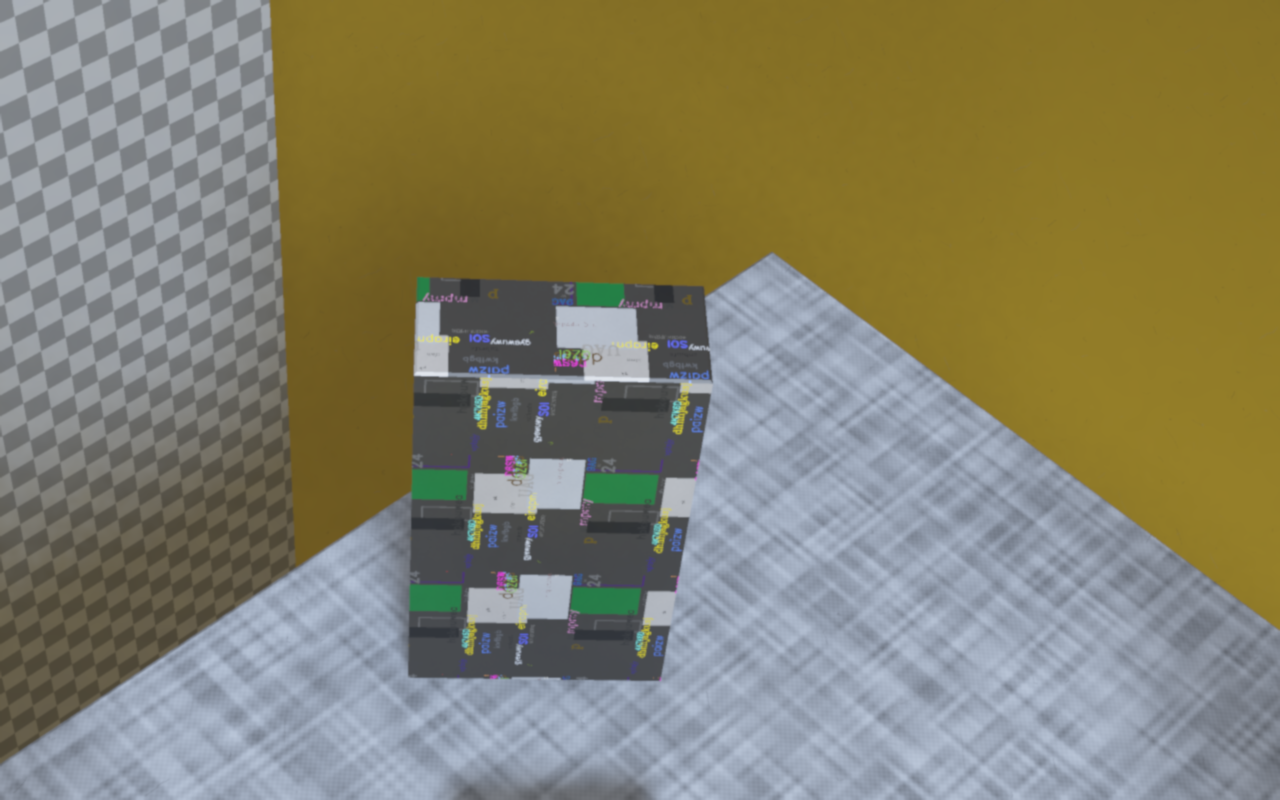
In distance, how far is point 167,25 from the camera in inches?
42.68

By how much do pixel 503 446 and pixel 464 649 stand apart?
108mm

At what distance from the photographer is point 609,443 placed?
65.2 cm

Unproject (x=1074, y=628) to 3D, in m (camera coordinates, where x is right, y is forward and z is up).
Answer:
(0.160, 0.783, -0.084)

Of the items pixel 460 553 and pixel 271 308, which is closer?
pixel 460 553

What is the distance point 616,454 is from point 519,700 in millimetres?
127

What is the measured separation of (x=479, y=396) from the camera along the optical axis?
0.63 metres

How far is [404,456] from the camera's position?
184.7 cm

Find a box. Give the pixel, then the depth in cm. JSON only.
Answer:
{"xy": [552, 475], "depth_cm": 66.2}

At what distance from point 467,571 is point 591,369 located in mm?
101

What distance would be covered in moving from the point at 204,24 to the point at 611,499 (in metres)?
0.53

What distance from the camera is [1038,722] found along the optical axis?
0.75 m

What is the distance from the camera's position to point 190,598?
1423 mm

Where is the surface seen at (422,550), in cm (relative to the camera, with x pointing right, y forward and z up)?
(-7.0, 68.7, -4.9)

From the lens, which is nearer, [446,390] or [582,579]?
[446,390]

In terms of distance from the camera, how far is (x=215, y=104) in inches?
45.14

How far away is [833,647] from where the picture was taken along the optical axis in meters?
0.77

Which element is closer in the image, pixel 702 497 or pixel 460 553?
pixel 460 553
